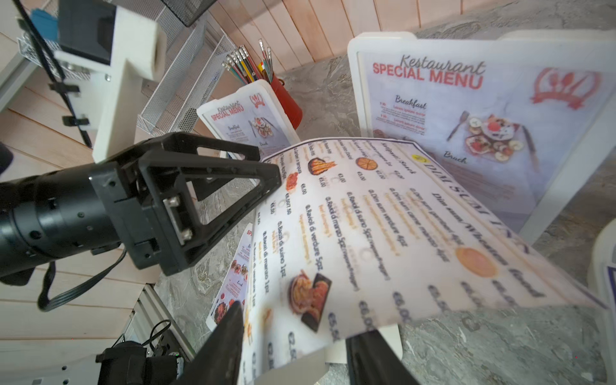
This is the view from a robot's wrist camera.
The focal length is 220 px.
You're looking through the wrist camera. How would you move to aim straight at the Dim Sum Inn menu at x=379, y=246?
right: 3.9 centimeters, up: 1.9 centimeters
